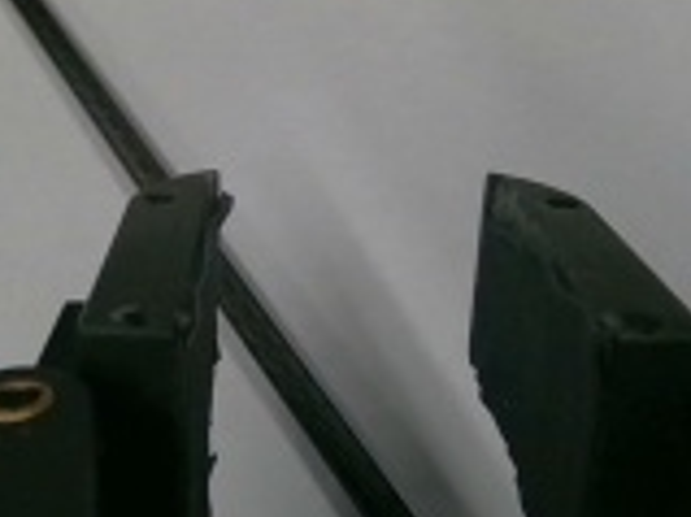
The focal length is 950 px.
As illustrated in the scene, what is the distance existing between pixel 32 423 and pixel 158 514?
13 mm

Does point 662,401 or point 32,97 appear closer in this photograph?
point 662,401

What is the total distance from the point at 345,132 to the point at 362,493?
0.180ft

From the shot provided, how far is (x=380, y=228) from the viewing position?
5.62 inches

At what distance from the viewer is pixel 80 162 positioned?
14.9cm

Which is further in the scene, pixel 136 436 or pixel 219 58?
pixel 219 58

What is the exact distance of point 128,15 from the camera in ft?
0.523

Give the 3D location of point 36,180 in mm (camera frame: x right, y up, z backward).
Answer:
(-50, 13, -148)

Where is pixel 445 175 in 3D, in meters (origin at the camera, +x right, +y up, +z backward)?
(0.015, 0.013, -0.146)

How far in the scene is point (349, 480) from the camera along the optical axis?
0.129m

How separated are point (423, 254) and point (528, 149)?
2.4 cm

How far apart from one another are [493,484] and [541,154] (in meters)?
0.050

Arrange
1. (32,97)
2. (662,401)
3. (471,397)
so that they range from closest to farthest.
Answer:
(662,401) < (471,397) < (32,97)

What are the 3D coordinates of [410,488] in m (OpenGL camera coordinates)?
(0.008, -0.030, -0.129)

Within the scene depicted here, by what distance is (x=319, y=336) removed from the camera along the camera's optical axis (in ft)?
0.449

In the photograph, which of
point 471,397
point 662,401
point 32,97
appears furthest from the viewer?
point 32,97

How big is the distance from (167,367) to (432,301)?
0.073 meters

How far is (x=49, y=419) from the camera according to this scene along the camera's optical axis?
0.210ft

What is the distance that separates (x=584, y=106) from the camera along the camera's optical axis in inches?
5.87

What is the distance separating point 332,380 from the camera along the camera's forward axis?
13.4 centimetres

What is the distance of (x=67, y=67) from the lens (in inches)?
6.12
